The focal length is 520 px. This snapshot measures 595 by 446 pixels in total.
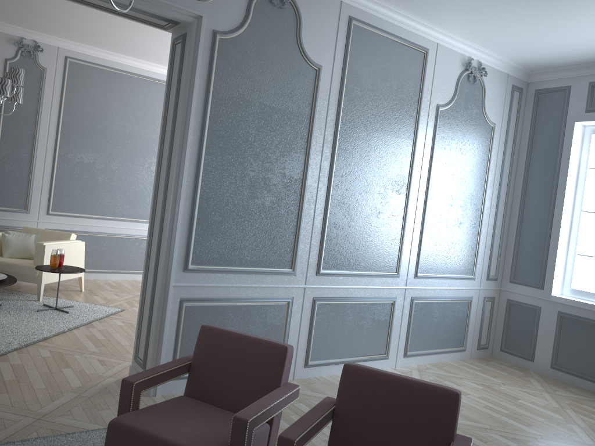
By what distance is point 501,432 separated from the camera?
10.3 ft

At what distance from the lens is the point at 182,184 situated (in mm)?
3000

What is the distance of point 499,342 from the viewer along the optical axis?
493 centimetres

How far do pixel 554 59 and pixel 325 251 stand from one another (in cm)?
269

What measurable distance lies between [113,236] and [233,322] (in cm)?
365

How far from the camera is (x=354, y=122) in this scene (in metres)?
3.73

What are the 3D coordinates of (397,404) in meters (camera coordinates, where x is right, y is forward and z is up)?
(0.37, 1.90, -0.70)

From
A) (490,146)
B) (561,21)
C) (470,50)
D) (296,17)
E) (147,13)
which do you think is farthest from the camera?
(490,146)

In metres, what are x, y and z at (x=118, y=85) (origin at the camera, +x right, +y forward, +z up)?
(-2.18, 6.27, 1.56)

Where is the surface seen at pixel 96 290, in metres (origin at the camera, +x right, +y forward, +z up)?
(-2.22, 5.69, -0.85)

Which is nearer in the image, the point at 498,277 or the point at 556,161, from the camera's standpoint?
the point at 556,161

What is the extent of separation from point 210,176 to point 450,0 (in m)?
2.05

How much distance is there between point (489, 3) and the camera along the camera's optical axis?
3.51m

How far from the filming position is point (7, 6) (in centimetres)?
490

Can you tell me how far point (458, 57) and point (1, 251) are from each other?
15.8ft

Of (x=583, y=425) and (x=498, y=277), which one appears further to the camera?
(x=498, y=277)

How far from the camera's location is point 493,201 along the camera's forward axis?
188 inches

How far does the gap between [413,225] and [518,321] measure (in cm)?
156

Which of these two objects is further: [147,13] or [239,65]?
[239,65]

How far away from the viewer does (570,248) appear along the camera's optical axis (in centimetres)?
464

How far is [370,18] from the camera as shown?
3.73 m

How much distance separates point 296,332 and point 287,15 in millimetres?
2124

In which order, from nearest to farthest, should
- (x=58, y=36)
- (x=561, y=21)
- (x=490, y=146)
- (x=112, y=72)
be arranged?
(x=561, y=21)
(x=490, y=146)
(x=58, y=36)
(x=112, y=72)
